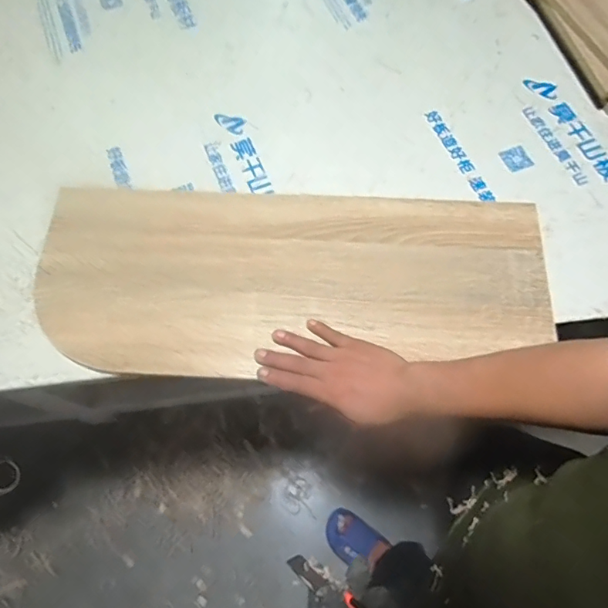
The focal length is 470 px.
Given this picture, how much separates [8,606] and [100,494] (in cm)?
32.1

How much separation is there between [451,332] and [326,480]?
0.866 m

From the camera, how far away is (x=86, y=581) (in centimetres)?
116.9

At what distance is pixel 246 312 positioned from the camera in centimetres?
53.1

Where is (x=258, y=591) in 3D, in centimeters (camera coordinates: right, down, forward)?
(-11.1, 69.6, 114.4)

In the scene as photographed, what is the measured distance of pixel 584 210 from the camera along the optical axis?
58.3cm

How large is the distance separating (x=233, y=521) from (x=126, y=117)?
97.2 centimetres

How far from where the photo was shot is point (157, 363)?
1.672 feet

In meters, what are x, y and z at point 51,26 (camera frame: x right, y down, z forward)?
(-0.398, -0.437, 0.744)

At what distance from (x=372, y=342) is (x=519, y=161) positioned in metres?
0.323

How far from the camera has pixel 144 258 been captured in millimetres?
564

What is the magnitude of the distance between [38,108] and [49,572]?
1088mm

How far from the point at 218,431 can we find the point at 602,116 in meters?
1.054

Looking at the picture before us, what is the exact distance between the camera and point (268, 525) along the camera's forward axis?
119.6 cm

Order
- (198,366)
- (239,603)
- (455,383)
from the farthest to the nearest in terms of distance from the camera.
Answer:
(239,603), (198,366), (455,383)

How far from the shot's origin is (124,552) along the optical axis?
3.894 ft

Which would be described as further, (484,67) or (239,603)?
(239,603)

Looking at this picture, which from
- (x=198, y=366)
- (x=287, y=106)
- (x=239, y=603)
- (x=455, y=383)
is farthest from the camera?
(x=239, y=603)

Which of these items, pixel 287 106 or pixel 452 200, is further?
pixel 287 106

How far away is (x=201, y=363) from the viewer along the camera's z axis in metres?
0.509

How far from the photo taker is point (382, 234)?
0.556m

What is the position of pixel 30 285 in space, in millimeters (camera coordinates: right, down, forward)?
(-331, -23, 572)

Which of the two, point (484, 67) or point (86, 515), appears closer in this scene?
point (484, 67)
